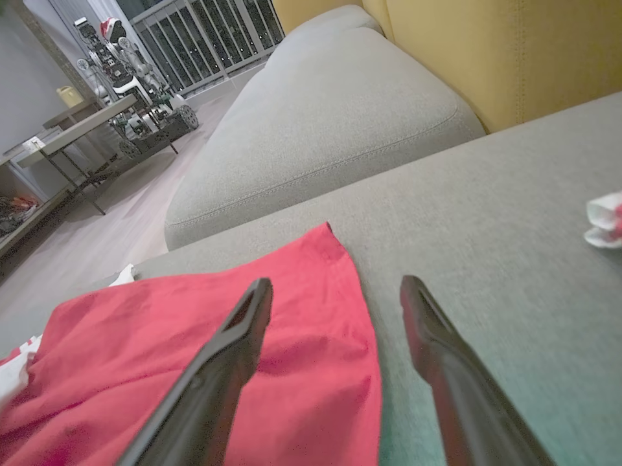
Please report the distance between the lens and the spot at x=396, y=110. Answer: About 19.1 inches.
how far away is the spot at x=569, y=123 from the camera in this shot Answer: About 10.2 inches.
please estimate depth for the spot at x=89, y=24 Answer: About 93.4 inches.
